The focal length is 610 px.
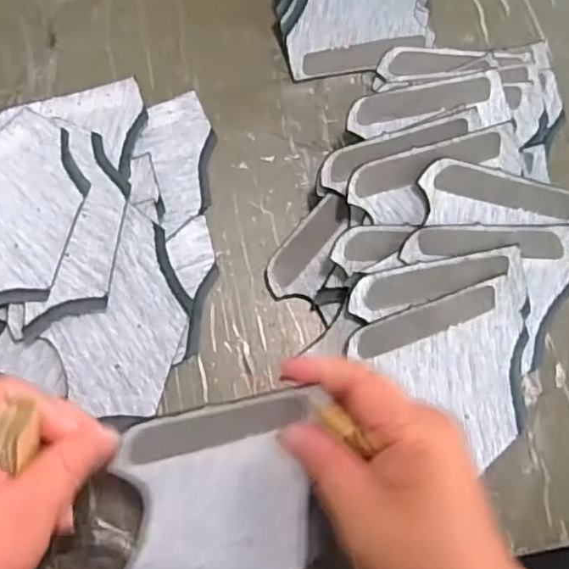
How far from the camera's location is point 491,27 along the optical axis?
17.41 inches

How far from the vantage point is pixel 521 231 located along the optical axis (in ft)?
1.231

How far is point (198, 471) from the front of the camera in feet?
0.990

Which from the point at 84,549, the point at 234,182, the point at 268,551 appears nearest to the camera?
the point at 268,551

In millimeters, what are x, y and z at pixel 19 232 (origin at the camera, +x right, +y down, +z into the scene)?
(-168, -33, 373)

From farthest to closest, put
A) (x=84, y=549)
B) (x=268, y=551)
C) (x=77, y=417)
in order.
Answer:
(x=84, y=549) > (x=268, y=551) > (x=77, y=417)

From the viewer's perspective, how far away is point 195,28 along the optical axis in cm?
43.3

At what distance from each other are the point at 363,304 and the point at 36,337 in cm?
19.6

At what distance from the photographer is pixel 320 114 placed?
422mm

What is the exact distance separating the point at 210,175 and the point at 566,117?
0.250m

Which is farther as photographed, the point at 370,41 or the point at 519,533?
the point at 370,41

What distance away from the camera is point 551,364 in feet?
1.288

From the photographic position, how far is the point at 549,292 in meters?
0.387

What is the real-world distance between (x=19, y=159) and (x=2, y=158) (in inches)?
0.48

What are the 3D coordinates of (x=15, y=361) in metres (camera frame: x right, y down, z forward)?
(-0.162, 0.045, 0.364)

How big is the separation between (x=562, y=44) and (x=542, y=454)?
28.3cm

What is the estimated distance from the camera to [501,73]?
0.396 m

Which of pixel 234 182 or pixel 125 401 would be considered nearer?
pixel 125 401

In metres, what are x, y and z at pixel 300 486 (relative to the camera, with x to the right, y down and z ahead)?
(0.007, 0.095, 0.313)

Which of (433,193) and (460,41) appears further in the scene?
(460,41)

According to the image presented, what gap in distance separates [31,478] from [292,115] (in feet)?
0.913

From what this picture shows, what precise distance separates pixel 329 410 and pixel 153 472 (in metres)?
0.088

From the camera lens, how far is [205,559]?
1.018 feet
